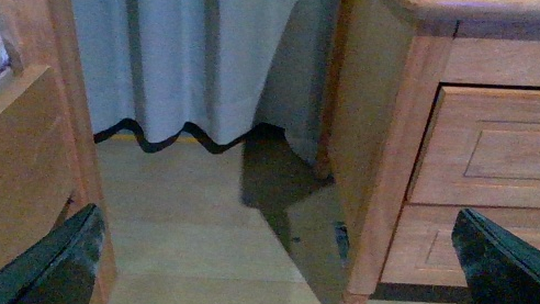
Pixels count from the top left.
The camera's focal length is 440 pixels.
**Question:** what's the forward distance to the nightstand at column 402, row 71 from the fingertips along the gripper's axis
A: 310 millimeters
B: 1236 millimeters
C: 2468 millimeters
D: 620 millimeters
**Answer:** A: 310 millimeters

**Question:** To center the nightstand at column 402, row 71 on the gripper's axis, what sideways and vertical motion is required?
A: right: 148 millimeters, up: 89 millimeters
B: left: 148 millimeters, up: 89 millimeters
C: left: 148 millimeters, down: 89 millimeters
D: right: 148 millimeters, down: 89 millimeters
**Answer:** D: right: 148 millimeters, down: 89 millimeters

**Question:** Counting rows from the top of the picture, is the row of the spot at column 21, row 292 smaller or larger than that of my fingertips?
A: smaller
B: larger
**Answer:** B: larger

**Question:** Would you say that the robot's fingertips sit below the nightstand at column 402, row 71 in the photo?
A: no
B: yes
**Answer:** B: yes

